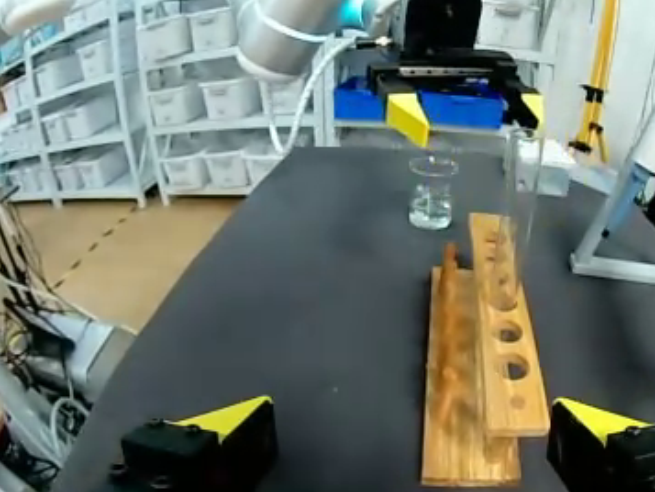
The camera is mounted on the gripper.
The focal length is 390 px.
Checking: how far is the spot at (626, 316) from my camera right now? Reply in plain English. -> The camera is separated from the spot at (626, 316) by 320 mm.
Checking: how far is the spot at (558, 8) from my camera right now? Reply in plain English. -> The camera is separated from the spot at (558, 8) by 1561 mm.
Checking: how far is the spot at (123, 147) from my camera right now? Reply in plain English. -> The camera is separated from the spot at (123, 147) by 2758 mm.
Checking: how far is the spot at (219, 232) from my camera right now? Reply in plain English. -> The camera is separated from the spot at (219, 232) by 547 mm.
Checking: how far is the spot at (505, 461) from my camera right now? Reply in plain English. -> The camera is separated from the spot at (505, 461) by 212 mm.
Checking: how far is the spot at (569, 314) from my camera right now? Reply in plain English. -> The camera is separated from the spot at (569, 314) by 338 mm.
